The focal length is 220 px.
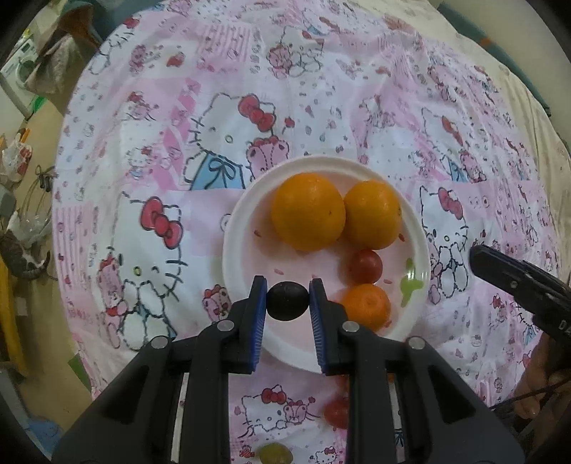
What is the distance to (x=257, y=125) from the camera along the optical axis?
0.22 metres

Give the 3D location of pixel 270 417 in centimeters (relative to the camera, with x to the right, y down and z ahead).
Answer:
(-1.5, 17.4, 14.7)

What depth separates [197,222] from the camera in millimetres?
180

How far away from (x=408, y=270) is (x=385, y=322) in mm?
66

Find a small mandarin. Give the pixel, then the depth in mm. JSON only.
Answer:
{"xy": [367, 304], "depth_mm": 162}

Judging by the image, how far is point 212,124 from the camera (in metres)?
0.21

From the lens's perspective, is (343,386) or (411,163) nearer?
(343,386)

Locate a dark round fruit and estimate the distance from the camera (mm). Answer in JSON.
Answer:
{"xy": [287, 303], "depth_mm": 110}

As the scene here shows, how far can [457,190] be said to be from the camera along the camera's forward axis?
23.4 cm

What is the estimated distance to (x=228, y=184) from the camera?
0.20 metres

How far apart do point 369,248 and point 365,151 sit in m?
0.12

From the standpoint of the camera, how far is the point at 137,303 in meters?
0.14

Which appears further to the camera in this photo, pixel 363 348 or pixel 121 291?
pixel 121 291

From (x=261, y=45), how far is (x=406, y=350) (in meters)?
0.41

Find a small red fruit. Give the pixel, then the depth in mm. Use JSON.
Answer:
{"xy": [365, 266], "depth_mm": 182}

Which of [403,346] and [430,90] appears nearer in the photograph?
[403,346]

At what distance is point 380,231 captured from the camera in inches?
6.87

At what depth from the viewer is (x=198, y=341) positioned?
0.225 ft

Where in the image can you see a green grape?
(274, 453)

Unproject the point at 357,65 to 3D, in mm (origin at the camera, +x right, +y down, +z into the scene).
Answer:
(118, -275, 280)

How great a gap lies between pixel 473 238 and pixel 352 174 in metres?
0.20

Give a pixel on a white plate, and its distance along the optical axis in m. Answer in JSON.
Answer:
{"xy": [232, 243], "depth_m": 0.168}
